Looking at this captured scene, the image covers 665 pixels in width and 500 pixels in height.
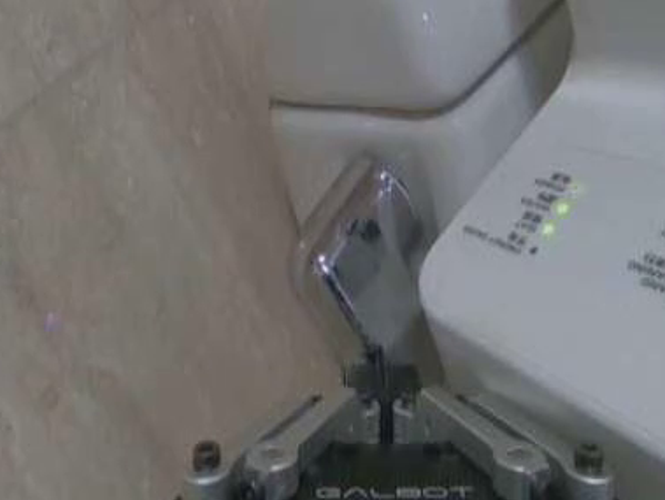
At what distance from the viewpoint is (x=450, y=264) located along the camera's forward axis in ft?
0.671

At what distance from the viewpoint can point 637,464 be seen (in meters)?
0.149

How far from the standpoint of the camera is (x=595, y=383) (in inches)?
6.23

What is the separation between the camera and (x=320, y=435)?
0.148m

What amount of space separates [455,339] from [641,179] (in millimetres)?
78

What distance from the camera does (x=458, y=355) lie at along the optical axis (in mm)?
194

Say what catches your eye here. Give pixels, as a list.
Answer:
- chrome flush lever [362, 269]

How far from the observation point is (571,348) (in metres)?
0.167

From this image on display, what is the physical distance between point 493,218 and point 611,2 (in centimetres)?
7.9

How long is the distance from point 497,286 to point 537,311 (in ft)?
0.053

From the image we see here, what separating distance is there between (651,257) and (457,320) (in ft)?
0.206

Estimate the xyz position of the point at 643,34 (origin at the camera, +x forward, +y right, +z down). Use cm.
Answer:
(20.8, 11.7, -6.1)

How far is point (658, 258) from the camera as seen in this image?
17.3cm

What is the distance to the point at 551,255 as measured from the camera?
190mm

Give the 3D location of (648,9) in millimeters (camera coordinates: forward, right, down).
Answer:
(202, 117, -67)
